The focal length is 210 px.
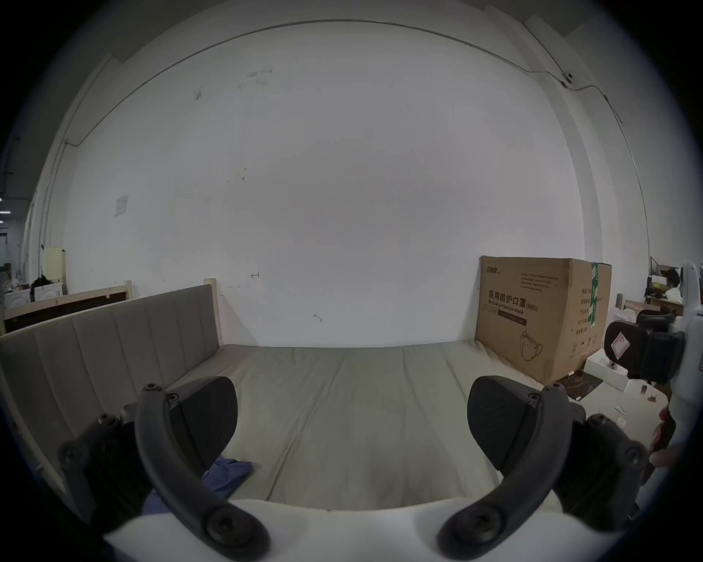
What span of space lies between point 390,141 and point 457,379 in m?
1.21

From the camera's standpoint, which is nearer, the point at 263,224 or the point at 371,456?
the point at 371,456

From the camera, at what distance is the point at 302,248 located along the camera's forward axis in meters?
1.02

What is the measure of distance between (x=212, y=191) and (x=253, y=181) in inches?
10.94

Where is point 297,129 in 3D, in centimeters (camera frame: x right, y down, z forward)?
(-30.9, -86.1, 94.5)

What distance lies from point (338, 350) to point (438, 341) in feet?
1.86

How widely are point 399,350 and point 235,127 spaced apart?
1635 mm

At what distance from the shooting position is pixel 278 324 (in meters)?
1.06

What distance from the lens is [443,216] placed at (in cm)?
102.0

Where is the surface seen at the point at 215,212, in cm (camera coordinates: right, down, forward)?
(-78.0, -39.7, 98.4)

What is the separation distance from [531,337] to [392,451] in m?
0.73

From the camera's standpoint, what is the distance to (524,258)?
72.0cm

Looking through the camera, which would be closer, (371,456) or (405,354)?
(371,456)

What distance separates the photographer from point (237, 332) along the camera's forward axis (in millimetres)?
1057

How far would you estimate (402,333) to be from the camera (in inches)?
42.61

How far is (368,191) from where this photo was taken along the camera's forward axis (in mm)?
999

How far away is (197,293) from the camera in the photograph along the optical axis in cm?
84.3

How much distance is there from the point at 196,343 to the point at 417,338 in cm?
114.2

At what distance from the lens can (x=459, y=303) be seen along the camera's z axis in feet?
3.55

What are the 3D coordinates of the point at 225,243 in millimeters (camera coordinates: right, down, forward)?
(-698, -212, 1006)
